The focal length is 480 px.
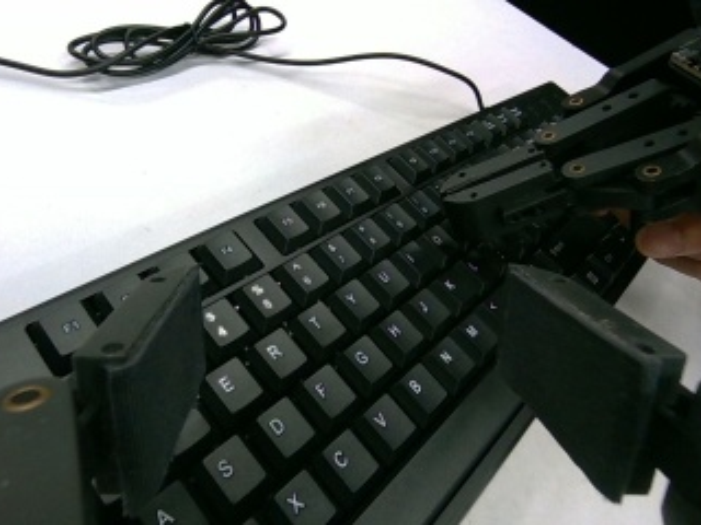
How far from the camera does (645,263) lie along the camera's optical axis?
29.8 cm

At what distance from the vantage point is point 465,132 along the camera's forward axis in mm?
278

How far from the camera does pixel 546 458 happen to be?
0.189 m

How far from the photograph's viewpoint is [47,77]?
0.723 ft

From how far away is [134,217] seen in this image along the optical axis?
0.189 metres

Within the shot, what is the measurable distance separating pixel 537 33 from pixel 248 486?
0.517 m

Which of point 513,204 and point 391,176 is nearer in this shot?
point 513,204

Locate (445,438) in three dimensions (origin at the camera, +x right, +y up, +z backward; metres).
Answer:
(0.031, -0.057, -0.157)

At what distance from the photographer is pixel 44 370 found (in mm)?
125

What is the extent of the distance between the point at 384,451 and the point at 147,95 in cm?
20.7

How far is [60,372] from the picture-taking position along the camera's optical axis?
0.418ft

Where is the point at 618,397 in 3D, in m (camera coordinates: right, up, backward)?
(0.039, -0.020, -0.073)

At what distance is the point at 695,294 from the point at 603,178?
0.179m

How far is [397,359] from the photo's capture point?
0.170 meters

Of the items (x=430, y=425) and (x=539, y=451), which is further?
(x=539, y=451)

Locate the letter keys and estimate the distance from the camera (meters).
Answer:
(355, 300), 0.175 meters

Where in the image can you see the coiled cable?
[178, 38]

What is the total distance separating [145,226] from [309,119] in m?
0.124

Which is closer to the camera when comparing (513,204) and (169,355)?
(169,355)
